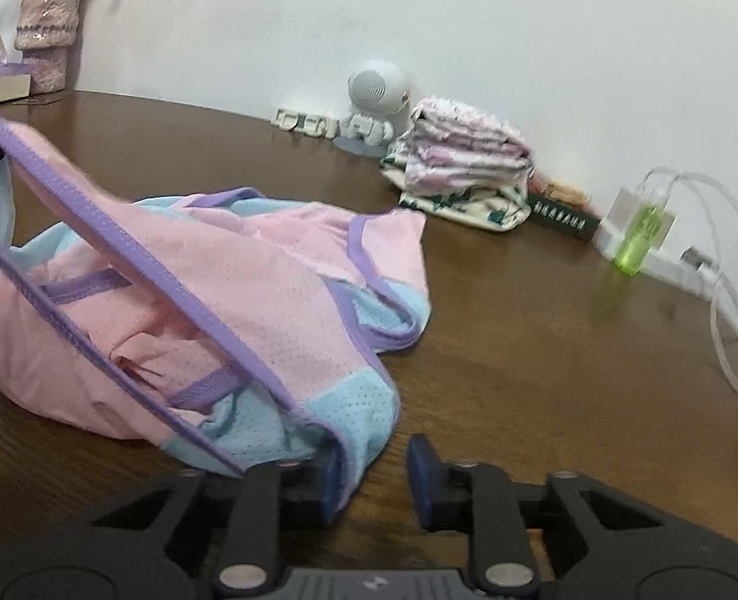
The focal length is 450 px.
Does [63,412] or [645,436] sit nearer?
[63,412]

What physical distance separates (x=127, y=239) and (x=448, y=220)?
0.355 metres

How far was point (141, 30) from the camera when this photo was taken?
0.650m

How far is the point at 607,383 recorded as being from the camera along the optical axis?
266 mm

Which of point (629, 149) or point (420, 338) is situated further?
point (629, 149)

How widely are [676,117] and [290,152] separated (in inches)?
21.32

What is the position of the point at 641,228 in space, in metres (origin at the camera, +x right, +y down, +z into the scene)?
(0.325, -0.092, 0.474)

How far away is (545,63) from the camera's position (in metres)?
0.541

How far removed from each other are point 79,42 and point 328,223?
0.814 meters

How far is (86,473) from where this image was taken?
13.1 centimetres

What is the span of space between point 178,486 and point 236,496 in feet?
0.039

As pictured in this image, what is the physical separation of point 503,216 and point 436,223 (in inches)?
2.95

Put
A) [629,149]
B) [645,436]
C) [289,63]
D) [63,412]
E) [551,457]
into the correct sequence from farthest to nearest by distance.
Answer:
[289,63] > [629,149] > [645,436] > [551,457] > [63,412]

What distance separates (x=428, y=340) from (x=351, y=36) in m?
0.533

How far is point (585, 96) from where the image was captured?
0.544 metres

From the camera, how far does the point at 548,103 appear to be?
0.565m

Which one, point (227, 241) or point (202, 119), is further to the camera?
point (202, 119)

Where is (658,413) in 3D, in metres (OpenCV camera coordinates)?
(0.192, 0.072, 0.252)

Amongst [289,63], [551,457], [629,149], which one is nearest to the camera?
[551,457]

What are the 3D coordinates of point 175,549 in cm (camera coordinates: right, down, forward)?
(-3.2, 4.0, 6.2)

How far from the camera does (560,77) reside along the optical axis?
54.3cm

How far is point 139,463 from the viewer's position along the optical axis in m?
0.138

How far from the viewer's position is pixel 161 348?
0.155 m
